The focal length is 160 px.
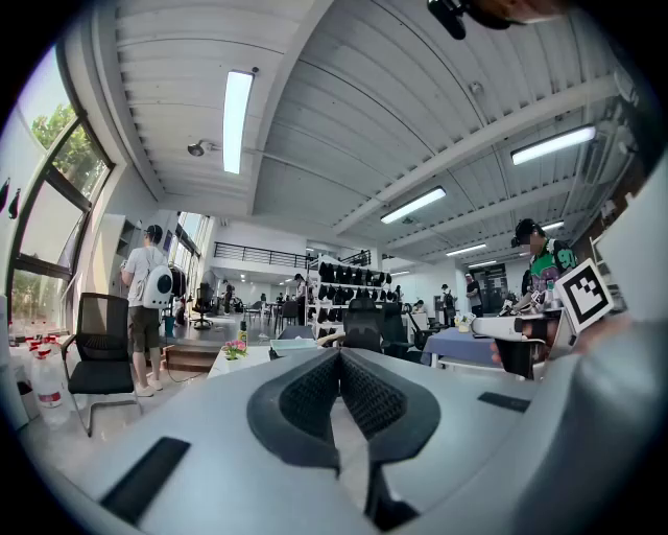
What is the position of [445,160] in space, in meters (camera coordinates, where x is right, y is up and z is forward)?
(1.344, 1.366, 1.506)

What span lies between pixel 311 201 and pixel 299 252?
9.243 ft

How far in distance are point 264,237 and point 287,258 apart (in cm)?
101.3

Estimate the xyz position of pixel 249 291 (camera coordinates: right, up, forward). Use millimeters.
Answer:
(-2898, -700, 4854)

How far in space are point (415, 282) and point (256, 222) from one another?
540.4cm

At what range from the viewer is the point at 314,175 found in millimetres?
2095

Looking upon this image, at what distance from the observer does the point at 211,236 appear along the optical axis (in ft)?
15.456

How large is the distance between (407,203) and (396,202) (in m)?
0.548

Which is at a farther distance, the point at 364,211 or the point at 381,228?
the point at 381,228

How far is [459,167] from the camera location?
1697 mm

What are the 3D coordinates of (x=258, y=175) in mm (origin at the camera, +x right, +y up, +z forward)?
(-1048, 1267, 1794)

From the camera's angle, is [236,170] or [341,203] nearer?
[236,170]

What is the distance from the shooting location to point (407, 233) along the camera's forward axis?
13.017ft

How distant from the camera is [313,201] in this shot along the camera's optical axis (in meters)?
2.715

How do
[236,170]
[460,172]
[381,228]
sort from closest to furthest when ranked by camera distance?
[236,170]
[460,172]
[381,228]

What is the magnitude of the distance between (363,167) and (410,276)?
4697 mm

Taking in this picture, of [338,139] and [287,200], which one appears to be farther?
[287,200]

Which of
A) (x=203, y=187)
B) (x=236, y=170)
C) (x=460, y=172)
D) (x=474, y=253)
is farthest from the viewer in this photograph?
(x=474, y=253)

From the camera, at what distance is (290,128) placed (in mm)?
1338

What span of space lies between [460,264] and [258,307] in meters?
6.931

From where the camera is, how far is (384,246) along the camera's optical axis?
4.496 m

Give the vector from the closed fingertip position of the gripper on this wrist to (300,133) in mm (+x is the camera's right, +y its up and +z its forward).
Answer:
(-421, 1582, 1306)

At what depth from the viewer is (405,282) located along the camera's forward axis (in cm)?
571.1

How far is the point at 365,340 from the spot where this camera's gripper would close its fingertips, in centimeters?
179.4

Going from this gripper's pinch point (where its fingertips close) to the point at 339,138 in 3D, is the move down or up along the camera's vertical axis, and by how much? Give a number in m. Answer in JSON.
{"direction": "up", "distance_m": 1.563}

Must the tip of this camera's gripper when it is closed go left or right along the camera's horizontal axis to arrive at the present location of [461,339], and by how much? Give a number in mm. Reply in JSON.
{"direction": "right", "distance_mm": 960}

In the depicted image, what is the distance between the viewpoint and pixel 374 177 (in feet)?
6.918
